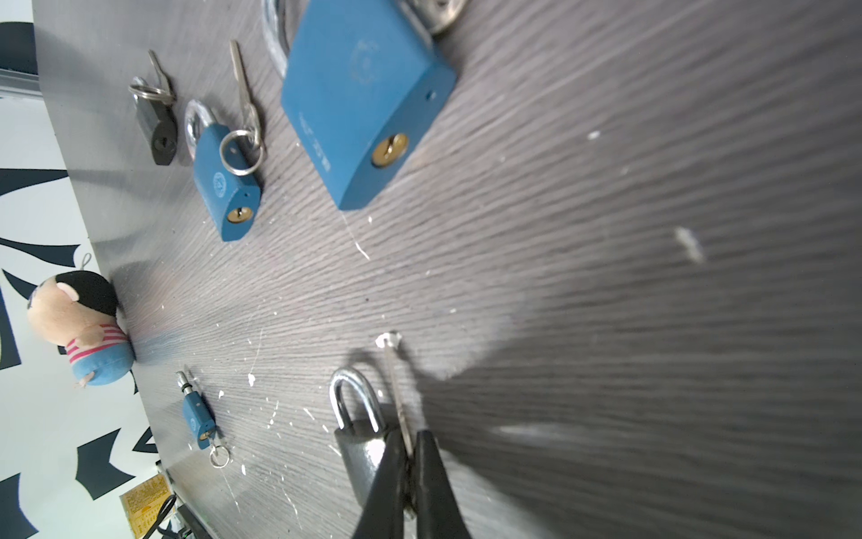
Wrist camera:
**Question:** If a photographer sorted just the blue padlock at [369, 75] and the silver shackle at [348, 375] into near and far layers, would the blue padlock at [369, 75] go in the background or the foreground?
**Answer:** the foreground

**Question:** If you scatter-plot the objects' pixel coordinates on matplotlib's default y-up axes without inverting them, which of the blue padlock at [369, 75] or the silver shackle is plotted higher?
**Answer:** the silver shackle

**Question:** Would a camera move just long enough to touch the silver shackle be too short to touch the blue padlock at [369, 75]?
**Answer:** no

